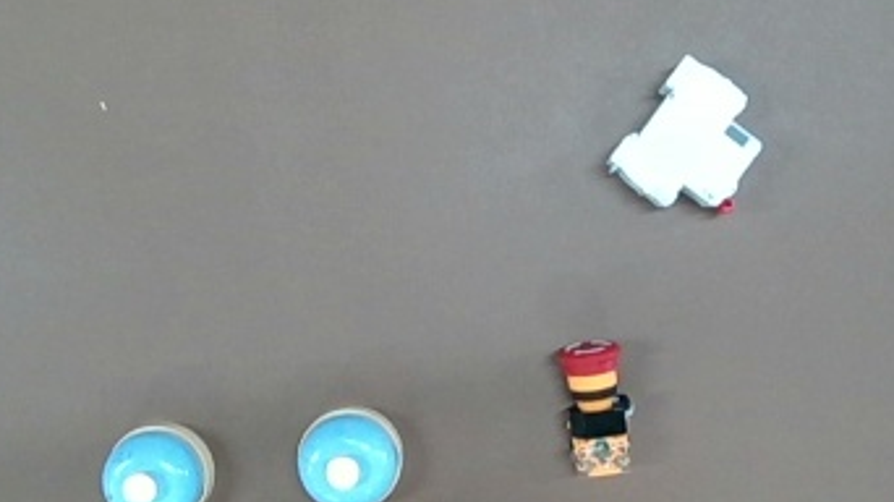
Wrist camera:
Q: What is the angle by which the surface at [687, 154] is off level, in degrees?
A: 1°
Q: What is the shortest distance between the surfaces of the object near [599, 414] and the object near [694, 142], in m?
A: 0.08 m
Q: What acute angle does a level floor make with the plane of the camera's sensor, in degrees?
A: 5°
